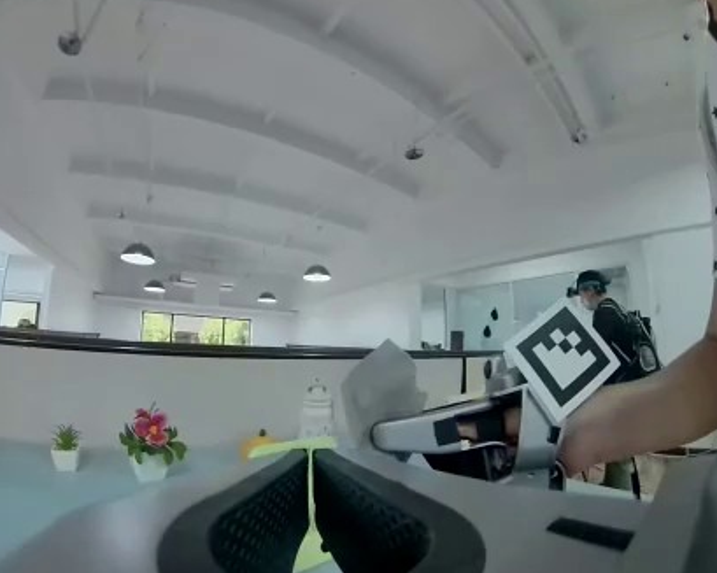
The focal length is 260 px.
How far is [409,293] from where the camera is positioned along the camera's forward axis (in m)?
5.054

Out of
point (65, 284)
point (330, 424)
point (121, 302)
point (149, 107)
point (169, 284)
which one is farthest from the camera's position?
point (169, 284)

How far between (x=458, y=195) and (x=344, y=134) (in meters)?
2.156

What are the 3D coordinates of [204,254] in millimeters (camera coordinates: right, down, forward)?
(-3418, -796, 5326)

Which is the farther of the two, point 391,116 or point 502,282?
point 502,282

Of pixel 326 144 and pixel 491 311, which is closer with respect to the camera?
pixel 326 144

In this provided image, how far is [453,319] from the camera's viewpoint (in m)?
5.596

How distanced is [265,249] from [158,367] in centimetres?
544.6

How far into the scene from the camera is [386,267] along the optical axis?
535.2 centimetres

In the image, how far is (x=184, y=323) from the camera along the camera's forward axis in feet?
15.920

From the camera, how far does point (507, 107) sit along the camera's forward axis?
8.907ft

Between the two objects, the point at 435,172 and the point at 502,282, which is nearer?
the point at 435,172

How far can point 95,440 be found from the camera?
1.143ft

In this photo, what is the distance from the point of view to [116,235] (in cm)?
404.5

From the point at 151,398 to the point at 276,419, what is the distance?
0.333 metres

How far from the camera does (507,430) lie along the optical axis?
0.166 meters

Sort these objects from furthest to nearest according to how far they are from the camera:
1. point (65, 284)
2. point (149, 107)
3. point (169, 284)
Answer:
point (169, 284), point (65, 284), point (149, 107)

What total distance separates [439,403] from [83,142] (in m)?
4.872

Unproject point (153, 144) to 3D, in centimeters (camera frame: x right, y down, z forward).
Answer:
(-267.1, -207.3, 279.0)

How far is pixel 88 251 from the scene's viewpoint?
3.535 meters

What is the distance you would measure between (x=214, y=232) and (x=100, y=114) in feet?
9.532

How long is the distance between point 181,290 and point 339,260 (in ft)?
12.225

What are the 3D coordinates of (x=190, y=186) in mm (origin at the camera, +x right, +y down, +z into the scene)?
(-2564, -1670, 3576)
